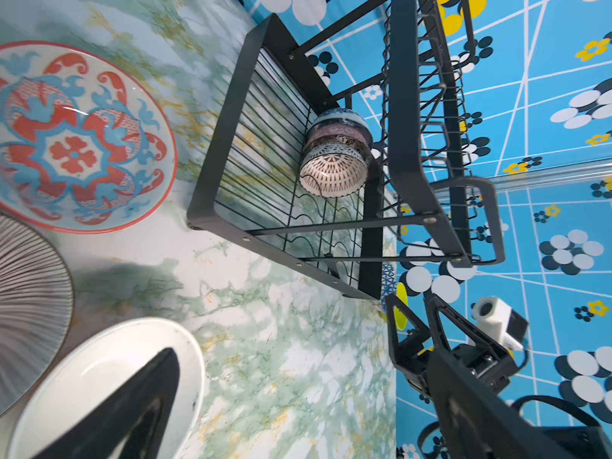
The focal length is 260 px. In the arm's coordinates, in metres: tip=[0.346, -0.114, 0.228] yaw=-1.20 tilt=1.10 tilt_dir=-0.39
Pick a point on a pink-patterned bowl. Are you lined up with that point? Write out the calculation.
Pink-patterned bowl: at (60, 136)
Spot straight below the gripper: (96, 316)
Offset right in the picture ≈ -0.047 m
Offset up in the picture ≈ 0.134 m
Picture right, in the arm's axes = (cos(yaw), sin(yaw)) = (cos(-1.20), sin(-1.20)) = (0.362, -0.932)
Picture up, in the arm's axes = (-sin(yaw), cos(yaw)) = (0.932, 0.362)
Move = offset right * picture right + offset up * picture up = -0.047 * (0.362, -0.932) + 0.134 * (0.932, 0.362) = (0.108, 0.092) m
Goal = tip + move = (0.346, -0.114) + (0.108, 0.092) = (0.454, -0.022) m
Length of the move = sqrt(0.108^2 + 0.092^2) = 0.142 m
Lined up (within 0.02 m)? 0.142 >= 0.02, so no
